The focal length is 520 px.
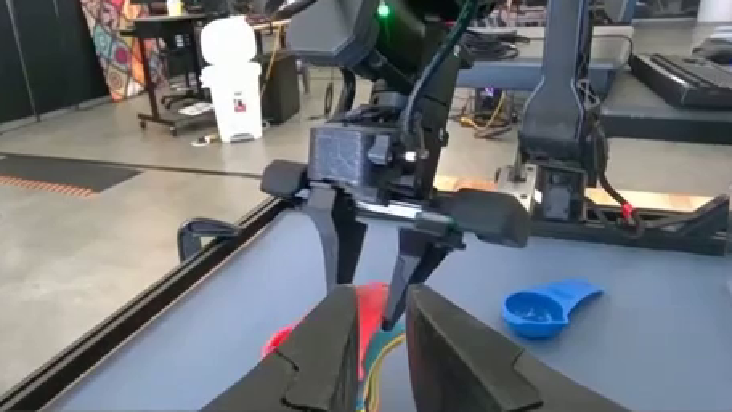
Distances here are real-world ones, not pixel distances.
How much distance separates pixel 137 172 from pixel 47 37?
8.052 feet

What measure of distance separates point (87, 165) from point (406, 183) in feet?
13.114

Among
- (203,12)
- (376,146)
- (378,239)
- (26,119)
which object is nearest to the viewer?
(376,146)

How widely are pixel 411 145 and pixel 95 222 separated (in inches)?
114.63

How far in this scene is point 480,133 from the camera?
402.1cm

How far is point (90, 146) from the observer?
4.182 m

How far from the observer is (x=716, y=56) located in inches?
49.89

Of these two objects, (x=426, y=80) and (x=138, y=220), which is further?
(x=138, y=220)

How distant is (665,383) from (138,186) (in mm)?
3351

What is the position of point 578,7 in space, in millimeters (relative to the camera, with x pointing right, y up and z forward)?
(210, 197, 530)

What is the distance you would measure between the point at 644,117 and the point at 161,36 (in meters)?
4.259

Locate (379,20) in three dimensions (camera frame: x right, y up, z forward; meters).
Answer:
(0.007, 0.107, 0.303)

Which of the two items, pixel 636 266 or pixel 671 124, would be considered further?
pixel 671 124

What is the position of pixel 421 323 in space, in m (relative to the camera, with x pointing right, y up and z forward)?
(0.009, -0.020, 0.090)

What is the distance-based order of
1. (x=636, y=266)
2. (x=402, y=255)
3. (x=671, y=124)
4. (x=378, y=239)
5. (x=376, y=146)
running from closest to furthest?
1. (x=376, y=146)
2. (x=402, y=255)
3. (x=636, y=266)
4. (x=378, y=239)
5. (x=671, y=124)

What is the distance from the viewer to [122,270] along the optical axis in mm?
2289

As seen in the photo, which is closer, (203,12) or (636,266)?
(636,266)

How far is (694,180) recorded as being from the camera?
2485 millimetres

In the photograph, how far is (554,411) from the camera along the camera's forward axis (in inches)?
2.31

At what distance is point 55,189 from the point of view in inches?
129.69

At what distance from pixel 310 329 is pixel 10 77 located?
5.736 m

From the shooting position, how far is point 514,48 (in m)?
1.072

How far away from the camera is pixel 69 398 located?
40.6cm
